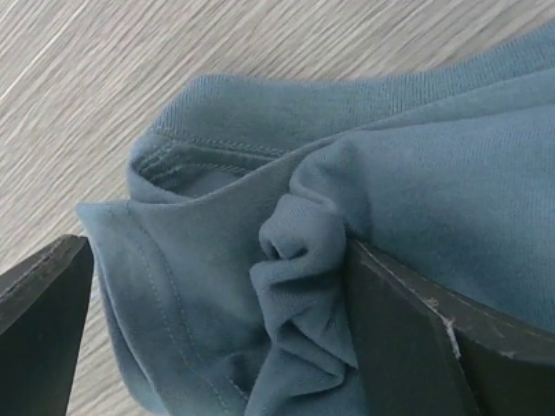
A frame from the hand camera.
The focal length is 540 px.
Between the shirt near (448, 168) and pixel (424, 346), the one closer to the camera is pixel (424, 346).
Pixel (375, 390) sits 124 mm from the camera.
Pixel (380, 289) sits 119 mm from the camera.
The depth at pixel (333, 223) is 137 mm.
